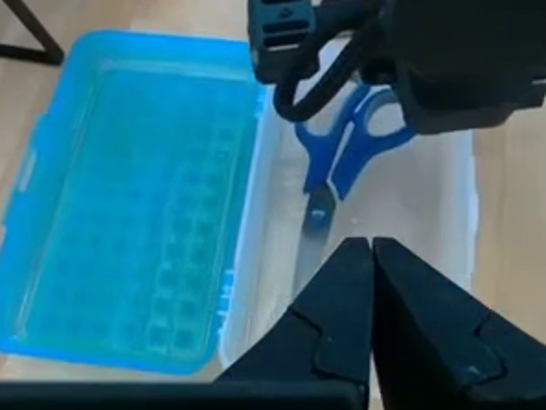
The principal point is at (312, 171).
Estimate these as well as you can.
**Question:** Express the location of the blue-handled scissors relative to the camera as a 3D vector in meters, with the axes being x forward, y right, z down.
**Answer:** [0.381, 0.016, -0.008]

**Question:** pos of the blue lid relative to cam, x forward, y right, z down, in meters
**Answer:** [0.360, -0.123, 0.070]

